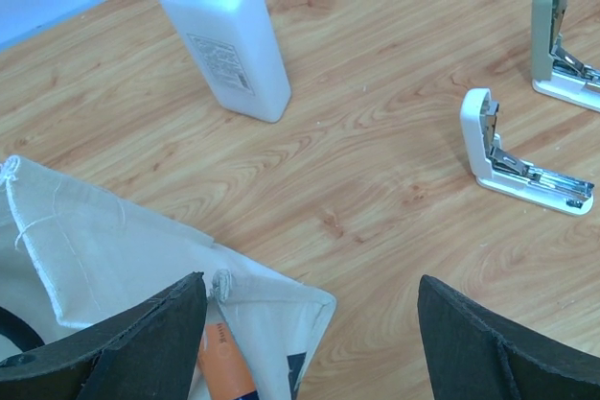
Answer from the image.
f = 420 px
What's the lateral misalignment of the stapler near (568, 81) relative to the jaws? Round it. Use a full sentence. The lateral offset of the stapler near (568, 81) from the gripper fingertips is 10 in right.
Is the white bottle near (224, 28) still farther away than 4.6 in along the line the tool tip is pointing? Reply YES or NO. YES
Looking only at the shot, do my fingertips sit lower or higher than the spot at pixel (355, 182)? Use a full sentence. The fingertips are lower in the shot.
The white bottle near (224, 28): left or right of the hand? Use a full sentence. Aligning the TCP with the white bottle near (224, 28) requires a shift to the left.
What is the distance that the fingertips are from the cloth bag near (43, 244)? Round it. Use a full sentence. The cloth bag near (43, 244) lies roughly 5 in from the fingertips.
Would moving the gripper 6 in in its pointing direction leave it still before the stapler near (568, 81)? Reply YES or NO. YES
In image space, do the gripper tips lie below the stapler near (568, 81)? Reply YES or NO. YES.
